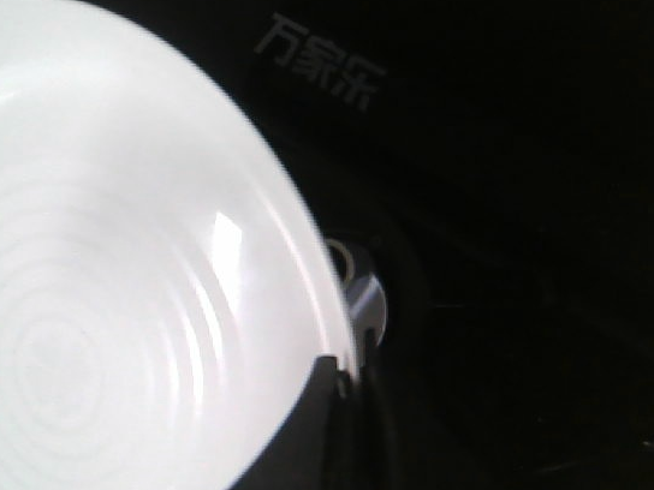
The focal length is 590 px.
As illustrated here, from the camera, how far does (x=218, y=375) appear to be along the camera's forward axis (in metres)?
0.134

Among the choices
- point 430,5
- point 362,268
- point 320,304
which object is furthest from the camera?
point 430,5

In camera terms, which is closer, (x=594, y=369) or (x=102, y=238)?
(x=102, y=238)

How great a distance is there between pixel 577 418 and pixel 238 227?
0.364 feet

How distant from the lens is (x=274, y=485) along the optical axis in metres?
0.068

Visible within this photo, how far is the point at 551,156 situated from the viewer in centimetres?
17.4

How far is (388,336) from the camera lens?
0.182 meters

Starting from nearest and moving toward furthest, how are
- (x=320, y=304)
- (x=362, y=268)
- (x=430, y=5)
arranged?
(x=320, y=304) → (x=362, y=268) → (x=430, y=5)

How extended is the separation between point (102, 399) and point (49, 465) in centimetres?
2.2

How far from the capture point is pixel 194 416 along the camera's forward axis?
13.6 cm

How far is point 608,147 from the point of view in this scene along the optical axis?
0.558ft

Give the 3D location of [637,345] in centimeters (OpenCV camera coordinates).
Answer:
(8.7, 2.8, 16.5)

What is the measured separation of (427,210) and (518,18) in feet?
0.211

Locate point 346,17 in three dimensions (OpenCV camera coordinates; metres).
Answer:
(0.007, -0.075, 0.195)

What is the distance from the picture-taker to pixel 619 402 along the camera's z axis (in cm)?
16.5

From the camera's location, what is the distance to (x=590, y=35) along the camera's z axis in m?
0.173

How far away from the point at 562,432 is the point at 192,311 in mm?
109

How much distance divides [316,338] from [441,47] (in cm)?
10.9

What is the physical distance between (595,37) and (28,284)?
0.167m

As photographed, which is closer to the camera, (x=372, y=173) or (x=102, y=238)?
(x=102, y=238)

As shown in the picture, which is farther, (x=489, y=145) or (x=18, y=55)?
(x=489, y=145)

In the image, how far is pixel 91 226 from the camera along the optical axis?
14.0cm

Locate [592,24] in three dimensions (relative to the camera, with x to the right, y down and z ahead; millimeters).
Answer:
(78, -65, 173)
